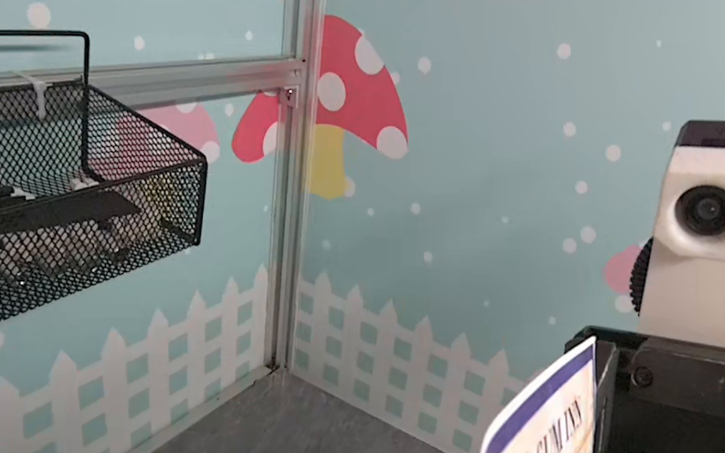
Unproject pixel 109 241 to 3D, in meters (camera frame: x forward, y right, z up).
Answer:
(0.512, -0.187, -0.013)

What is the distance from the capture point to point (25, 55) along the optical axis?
0.600 metres

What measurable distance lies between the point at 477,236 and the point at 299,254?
1.004 ft

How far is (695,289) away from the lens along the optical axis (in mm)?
213

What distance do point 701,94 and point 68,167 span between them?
625mm

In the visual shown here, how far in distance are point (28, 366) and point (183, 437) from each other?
217 mm

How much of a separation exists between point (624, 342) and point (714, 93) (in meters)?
0.477

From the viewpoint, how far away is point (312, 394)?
94.3cm

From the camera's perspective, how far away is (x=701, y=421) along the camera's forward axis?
0.211m

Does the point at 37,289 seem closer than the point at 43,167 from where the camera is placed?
Yes

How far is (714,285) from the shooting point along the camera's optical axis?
20.8cm

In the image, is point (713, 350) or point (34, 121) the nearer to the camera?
point (713, 350)

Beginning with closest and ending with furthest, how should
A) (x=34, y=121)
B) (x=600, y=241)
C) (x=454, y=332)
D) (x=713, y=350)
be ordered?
(x=713, y=350) < (x=34, y=121) < (x=600, y=241) < (x=454, y=332)

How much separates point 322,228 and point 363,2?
1.001 feet

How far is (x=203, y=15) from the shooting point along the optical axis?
0.751 meters

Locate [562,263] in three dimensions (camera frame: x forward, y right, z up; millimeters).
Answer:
(731, 253, -43)

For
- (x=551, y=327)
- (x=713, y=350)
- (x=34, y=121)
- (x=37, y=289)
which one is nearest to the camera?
(x=713, y=350)

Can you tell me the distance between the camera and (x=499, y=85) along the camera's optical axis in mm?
731

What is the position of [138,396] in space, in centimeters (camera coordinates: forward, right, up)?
(82.8, -27.4, -20.6)

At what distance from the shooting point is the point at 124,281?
76.9cm

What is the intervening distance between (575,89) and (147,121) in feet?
1.449

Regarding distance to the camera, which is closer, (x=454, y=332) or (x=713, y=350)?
(x=713, y=350)

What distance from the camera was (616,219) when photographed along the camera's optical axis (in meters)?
0.680
